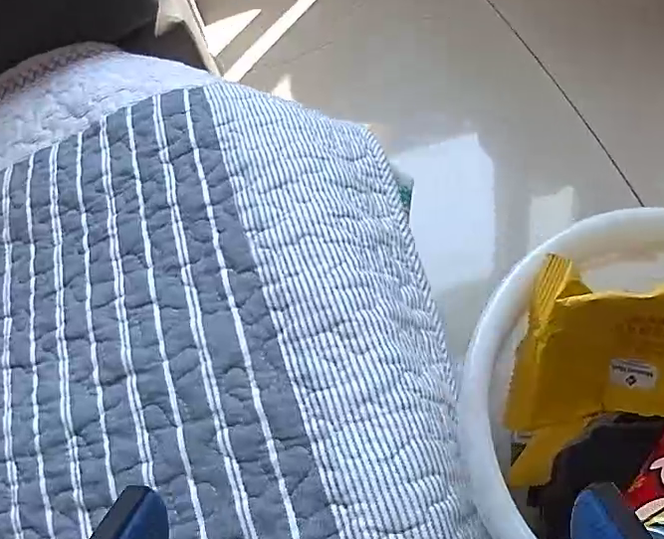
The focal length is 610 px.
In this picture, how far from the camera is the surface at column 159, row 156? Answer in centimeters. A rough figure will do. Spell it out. thirty-nine centimetres
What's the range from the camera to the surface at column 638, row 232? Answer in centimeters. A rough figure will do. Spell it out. twenty-six centimetres
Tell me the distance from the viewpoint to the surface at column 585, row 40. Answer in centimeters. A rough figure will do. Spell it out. seventy-nine centimetres
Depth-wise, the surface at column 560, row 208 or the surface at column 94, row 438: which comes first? the surface at column 94, row 438
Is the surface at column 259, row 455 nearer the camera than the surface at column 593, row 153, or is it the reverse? the surface at column 259, row 455
